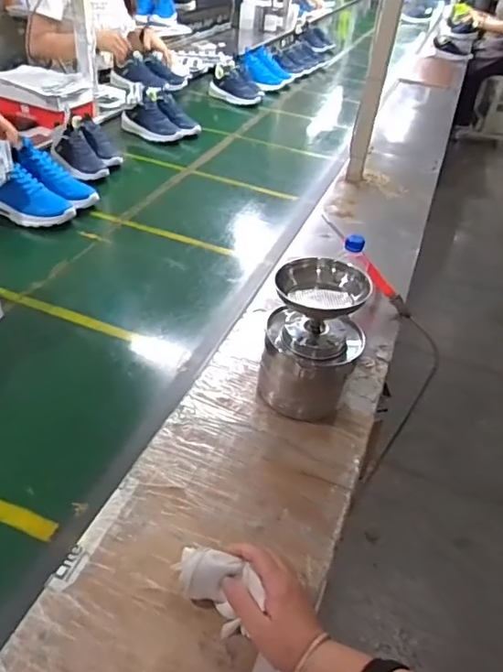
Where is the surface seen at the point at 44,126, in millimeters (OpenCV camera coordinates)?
(-616, -621, 1584)

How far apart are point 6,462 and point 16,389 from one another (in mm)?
112

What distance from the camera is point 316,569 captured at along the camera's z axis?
1.984 feet

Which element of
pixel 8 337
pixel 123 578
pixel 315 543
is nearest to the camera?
pixel 123 578

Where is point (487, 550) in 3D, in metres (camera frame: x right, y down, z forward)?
(0.648, 0.587, 1.460)

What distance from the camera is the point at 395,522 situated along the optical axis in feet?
4.929

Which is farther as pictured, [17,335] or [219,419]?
[17,335]

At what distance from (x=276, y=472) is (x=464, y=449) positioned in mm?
1144

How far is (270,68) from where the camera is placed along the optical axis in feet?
8.297

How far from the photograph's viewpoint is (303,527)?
653mm

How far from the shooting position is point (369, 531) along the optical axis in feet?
4.661

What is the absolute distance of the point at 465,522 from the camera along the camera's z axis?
4.981ft

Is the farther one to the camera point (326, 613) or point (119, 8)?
point (119, 8)

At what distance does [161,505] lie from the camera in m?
0.642

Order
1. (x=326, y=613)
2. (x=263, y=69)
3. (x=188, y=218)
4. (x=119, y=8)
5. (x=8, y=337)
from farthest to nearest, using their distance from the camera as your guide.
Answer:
1. (x=263, y=69)
2. (x=119, y=8)
3. (x=188, y=218)
4. (x=326, y=613)
5. (x=8, y=337)

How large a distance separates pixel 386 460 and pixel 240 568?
46.80 inches

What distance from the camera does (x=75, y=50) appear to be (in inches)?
67.16

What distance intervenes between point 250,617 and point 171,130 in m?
1.504

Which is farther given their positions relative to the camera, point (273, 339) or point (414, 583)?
point (414, 583)

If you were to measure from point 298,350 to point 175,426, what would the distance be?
20.2 cm

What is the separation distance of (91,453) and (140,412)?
9.7 centimetres

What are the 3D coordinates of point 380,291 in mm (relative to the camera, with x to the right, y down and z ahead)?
(254, -87, 1045)

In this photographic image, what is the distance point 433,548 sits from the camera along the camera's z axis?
58.16 inches
